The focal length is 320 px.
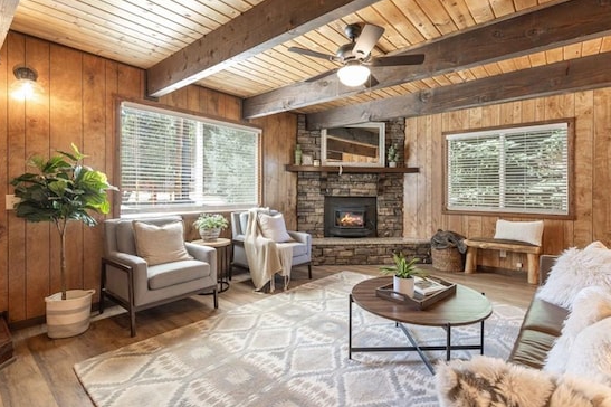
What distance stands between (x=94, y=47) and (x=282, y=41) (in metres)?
2.07

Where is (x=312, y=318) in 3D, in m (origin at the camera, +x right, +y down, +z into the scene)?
(0.07, 1.10, 3.05)

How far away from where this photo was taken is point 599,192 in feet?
12.7

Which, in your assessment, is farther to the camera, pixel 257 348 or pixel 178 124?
pixel 178 124

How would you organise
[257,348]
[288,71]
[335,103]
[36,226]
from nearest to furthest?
[257,348] → [36,226] → [288,71] → [335,103]

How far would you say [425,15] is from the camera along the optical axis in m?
2.39

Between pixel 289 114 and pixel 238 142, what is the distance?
3.85ft

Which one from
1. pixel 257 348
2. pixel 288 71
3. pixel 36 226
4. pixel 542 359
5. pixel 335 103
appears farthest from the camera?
pixel 335 103

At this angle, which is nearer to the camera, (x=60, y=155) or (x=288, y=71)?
(x=60, y=155)

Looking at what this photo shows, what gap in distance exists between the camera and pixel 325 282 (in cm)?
421

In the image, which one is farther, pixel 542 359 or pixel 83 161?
pixel 83 161

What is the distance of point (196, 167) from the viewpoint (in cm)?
430

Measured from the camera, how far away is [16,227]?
116 inches

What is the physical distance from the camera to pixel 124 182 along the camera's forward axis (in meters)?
3.63

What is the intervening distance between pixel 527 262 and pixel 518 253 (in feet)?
0.59

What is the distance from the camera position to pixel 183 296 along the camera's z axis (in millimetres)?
3074

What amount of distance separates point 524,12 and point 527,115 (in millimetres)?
2608

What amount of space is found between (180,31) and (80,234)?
2193 mm

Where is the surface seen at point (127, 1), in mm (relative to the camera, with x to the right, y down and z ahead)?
(-1272, -1455, 2351)

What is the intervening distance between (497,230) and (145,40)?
4960mm

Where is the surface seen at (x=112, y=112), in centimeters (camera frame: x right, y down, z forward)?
(-204, -97, 349)

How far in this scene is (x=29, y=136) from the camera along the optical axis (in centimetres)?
297

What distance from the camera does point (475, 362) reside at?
0.77 meters
